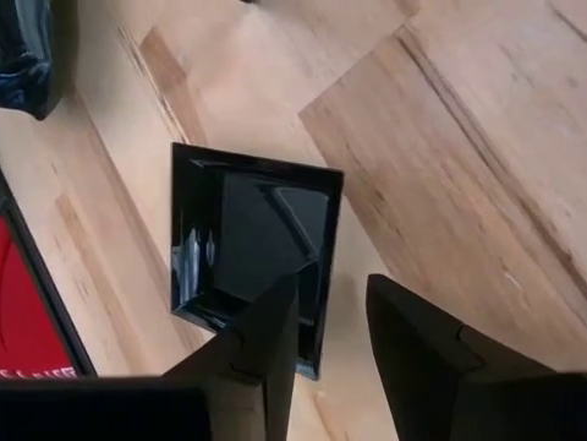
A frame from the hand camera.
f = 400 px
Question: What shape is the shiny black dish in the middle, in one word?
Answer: Square

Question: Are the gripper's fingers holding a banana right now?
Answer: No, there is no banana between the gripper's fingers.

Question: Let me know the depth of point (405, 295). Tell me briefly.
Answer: It's about 8.7 cm away.

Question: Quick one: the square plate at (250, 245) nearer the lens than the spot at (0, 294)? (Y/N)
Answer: Y

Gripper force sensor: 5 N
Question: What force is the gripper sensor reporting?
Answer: The gripper force sensor is reporting 5 N.

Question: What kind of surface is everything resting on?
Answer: Things are resting on a light brown wooden surface.

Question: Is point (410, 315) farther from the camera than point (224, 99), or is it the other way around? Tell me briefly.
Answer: Point (224, 99), I'd say.

